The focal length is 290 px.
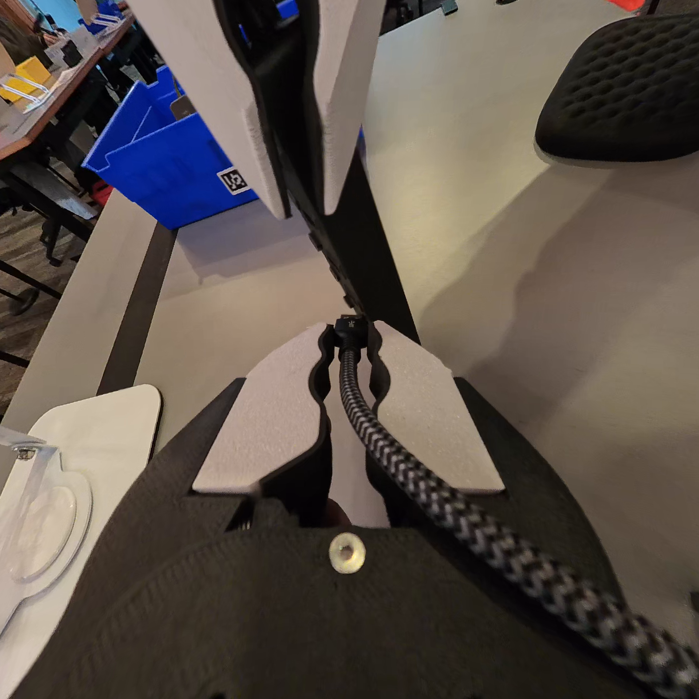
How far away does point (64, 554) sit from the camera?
0.217 meters

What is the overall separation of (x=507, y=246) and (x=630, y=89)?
168 millimetres

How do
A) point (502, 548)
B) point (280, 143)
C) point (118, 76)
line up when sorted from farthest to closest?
1. point (118, 76)
2. point (280, 143)
3. point (502, 548)

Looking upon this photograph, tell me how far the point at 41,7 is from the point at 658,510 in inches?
328.82

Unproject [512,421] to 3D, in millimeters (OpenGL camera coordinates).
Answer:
(98, -43, -176)

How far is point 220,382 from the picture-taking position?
0.845 ft

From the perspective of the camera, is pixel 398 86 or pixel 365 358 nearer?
pixel 365 358

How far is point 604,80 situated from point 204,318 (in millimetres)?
421

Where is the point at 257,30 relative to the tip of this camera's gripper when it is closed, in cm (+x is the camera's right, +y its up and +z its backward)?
(-2.2, 6.4, 7.4)

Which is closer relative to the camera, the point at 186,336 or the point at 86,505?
the point at 86,505

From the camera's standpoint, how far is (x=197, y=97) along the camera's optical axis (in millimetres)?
63

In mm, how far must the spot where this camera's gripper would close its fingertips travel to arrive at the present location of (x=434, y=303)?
111

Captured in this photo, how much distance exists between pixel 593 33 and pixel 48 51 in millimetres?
3383

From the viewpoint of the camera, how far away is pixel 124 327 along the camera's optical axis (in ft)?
1.103

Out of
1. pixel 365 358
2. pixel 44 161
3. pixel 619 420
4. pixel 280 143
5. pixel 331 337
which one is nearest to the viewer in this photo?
pixel 280 143

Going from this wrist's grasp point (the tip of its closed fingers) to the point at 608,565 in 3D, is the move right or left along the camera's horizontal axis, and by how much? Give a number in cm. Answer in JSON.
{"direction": "right", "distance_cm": 4.5}

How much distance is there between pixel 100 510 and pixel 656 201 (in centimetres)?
47.7

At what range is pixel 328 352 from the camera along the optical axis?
12.2 cm

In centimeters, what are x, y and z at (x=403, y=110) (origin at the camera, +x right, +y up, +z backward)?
(6.6, 29.5, -36.2)

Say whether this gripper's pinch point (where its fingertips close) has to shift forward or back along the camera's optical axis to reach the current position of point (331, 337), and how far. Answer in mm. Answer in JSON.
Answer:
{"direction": "back", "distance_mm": 21}

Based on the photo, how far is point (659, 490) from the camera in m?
0.143

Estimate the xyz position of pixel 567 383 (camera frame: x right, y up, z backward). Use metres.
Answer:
(0.131, -0.020, -0.176)

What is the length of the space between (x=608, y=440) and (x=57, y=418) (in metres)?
0.455

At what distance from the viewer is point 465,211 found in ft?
0.854

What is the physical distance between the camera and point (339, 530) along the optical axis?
52mm

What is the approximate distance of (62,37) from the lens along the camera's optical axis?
210.9cm
